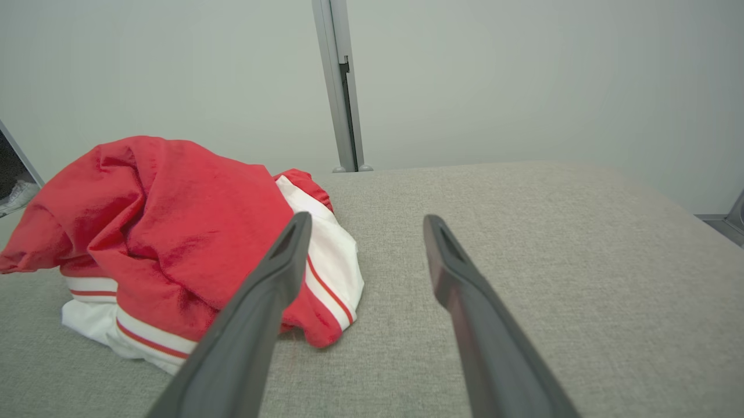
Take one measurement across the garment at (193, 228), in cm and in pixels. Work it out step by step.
Physical size ~ 16.1 cm
Edges: (157, 366), (213, 153)
Size in the image = sqrt((213 - 157)**2 + (366 - 153)**2) = 220 px
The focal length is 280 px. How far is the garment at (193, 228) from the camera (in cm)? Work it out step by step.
Depth = focal length * physical size / size in the image = 280 * 16.1 / 220 = 20.5 cm
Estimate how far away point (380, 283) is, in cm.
23.1
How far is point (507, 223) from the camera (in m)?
0.285
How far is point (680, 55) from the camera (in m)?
0.525
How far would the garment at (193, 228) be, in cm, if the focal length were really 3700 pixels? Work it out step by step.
Depth = focal length * physical size / size in the image = 3700 * 16.1 / 220 = 270.8 cm
